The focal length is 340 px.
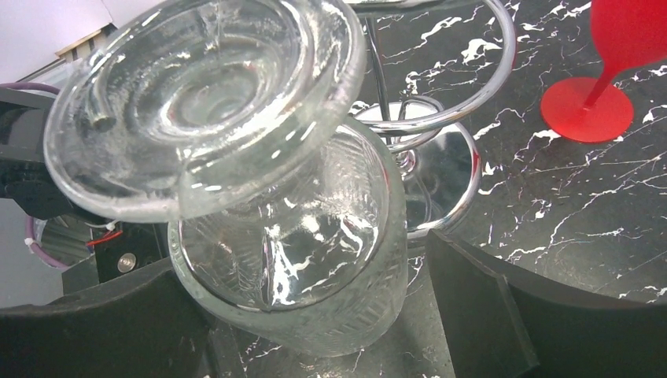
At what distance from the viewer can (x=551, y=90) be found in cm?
33.1

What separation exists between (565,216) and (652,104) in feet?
0.46

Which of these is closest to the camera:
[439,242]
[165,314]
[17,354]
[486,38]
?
[17,354]

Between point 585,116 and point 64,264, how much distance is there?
547 millimetres

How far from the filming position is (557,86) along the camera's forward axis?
0.33 meters

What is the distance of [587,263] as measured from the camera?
266 mm

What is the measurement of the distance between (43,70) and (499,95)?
65.0cm

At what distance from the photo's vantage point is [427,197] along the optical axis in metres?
0.31

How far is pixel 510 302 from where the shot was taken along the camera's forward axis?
0.08 meters

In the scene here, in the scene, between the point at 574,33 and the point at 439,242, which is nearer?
the point at 439,242

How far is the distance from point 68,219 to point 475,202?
0.44 meters

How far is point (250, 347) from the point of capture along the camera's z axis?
291 millimetres

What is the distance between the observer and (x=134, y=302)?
0.272 feet

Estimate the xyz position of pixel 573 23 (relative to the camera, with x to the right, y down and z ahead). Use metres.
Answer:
(0.256, -0.181, 0.361)

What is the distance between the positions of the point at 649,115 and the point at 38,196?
20.89 inches

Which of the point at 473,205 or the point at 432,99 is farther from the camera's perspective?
the point at 432,99

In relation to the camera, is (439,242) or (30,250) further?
(30,250)

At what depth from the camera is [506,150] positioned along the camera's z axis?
12.48 inches

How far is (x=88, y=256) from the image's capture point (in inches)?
14.32

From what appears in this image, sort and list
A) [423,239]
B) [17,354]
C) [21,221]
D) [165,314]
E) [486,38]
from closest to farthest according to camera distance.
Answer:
[17,354]
[165,314]
[423,239]
[486,38]
[21,221]

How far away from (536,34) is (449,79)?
0.11 meters

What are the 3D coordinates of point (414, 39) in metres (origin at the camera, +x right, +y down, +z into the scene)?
(0.093, -0.178, 0.395)

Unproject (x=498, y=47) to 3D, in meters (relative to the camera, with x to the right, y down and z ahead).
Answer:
(0.178, -0.157, 0.367)
